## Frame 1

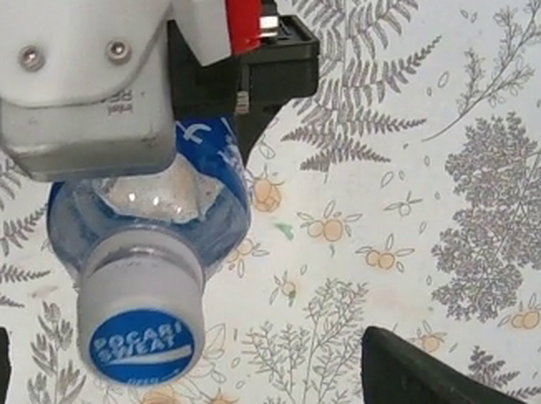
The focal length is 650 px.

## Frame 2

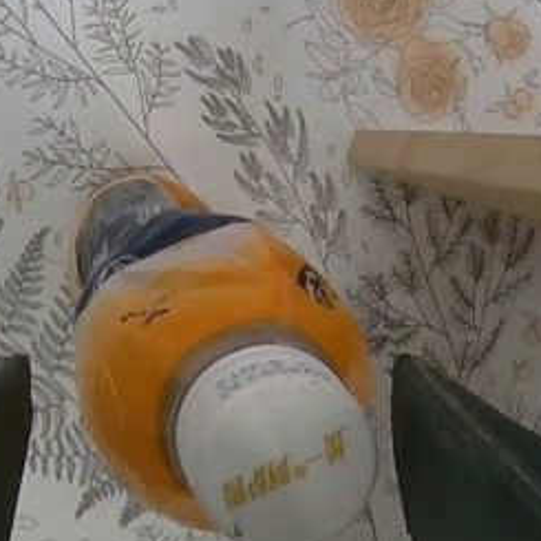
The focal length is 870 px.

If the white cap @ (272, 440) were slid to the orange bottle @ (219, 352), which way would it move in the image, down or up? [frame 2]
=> up
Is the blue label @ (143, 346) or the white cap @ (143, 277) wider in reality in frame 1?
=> the white cap
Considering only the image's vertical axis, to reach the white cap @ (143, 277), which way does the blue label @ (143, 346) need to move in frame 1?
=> up
